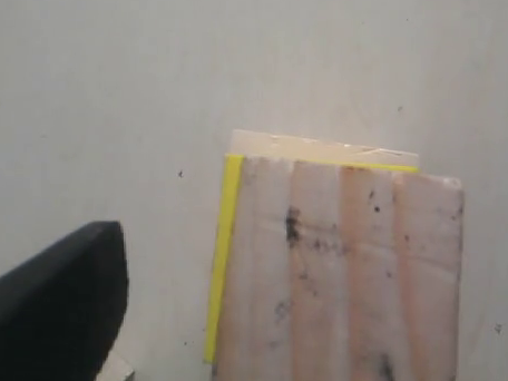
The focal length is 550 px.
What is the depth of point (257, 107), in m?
0.308
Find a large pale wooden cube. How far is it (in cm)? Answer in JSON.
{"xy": [339, 319], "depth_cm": 11.3}
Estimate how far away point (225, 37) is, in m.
0.313
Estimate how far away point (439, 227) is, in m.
0.116
